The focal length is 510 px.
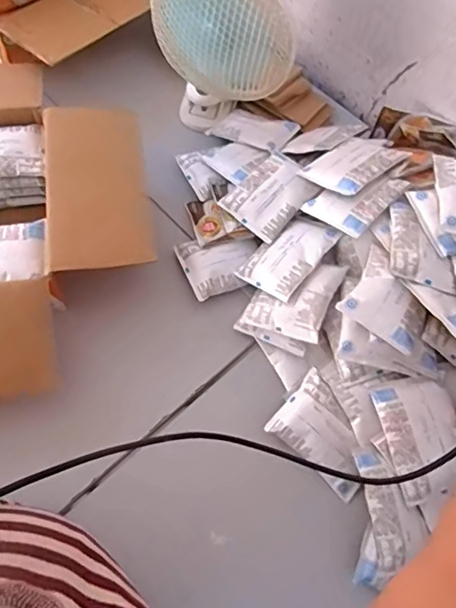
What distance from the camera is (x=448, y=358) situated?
0.636 m

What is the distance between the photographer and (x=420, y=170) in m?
0.710

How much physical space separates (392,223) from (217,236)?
0.236 meters

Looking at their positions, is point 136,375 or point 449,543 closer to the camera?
point 449,543

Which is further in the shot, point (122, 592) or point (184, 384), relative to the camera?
point (184, 384)

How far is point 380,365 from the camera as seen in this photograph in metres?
0.634

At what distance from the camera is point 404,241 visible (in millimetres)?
629

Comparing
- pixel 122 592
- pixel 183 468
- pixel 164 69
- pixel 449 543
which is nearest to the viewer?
pixel 122 592

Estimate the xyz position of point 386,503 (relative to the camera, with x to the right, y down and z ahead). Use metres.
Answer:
(0.175, 0.220, 0.593)

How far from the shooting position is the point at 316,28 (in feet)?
2.801

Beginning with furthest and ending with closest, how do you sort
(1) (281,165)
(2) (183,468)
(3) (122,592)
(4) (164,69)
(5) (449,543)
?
(4) (164,69), (1) (281,165), (2) (183,468), (5) (449,543), (3) (122,592)

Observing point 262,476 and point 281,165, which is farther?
point 281,165

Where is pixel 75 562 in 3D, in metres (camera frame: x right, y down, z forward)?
(-0.081, 0.135, 0.273)

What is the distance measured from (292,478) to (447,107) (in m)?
0.589

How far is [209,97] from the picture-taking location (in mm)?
810

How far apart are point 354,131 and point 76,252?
0.455m

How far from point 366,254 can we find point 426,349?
0.139 m

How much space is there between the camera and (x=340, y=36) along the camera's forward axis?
825mm

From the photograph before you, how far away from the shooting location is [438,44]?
720 mm

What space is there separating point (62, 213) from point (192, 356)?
260 mm

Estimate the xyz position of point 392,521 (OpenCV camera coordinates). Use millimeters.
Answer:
(178, 235, 583)

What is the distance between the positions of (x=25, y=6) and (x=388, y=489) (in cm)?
88.0

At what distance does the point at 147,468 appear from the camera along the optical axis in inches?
24.76
